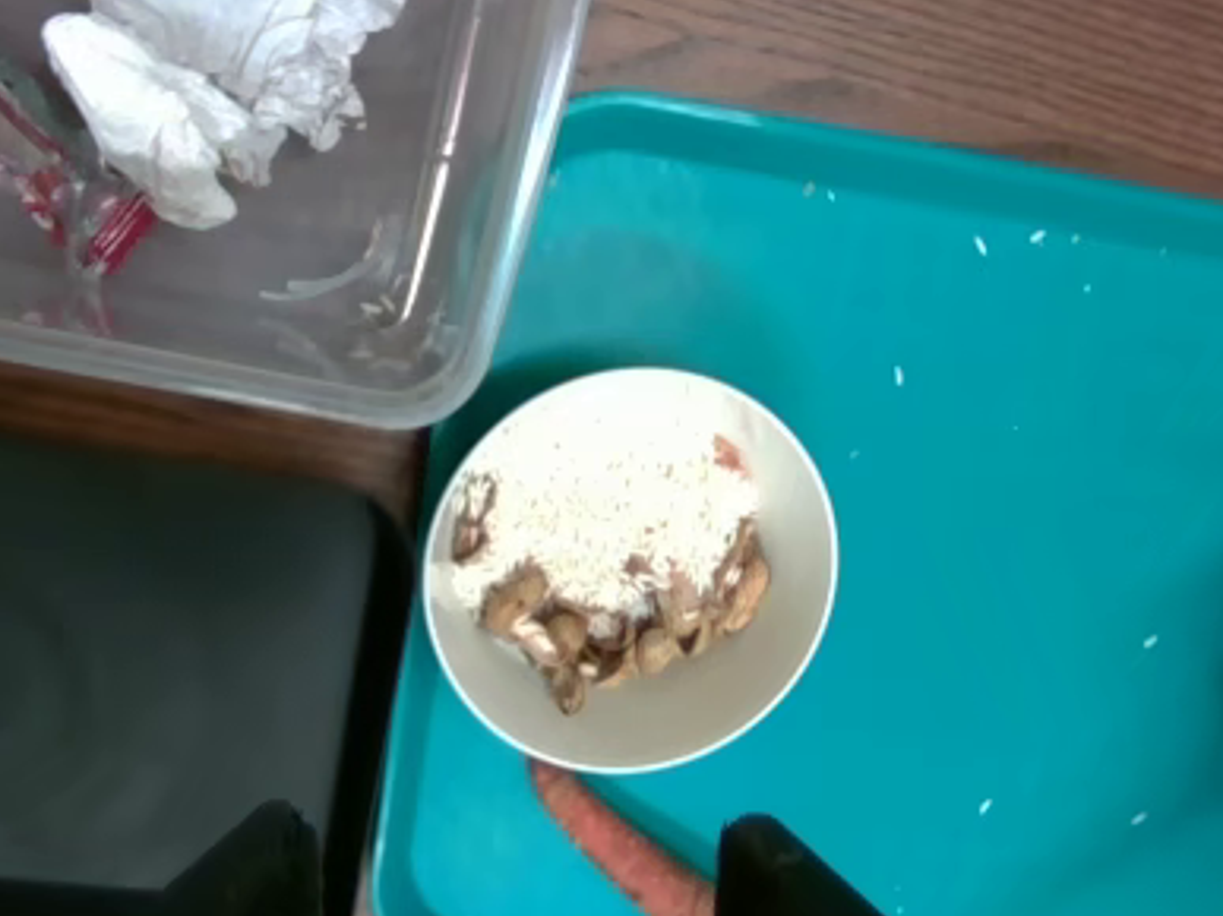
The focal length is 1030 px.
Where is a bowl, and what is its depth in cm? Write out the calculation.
Pixel: (655, 721)
Opposite edges: (628, 371), (628, 772)
Size in pixels = 772 - 371 = 401 px
Physical size ≈ 12.0 cm
Depth = focal length * physical size / size in pixels = 1030 * 12.0 / 401 = 30.8 cm
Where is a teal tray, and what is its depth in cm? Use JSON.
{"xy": [1104, 377], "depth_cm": 34.9}
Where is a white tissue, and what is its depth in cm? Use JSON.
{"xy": [241, 1], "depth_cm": 25.0}
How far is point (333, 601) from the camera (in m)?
0.33
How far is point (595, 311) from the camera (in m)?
0.32
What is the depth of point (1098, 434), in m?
0.35
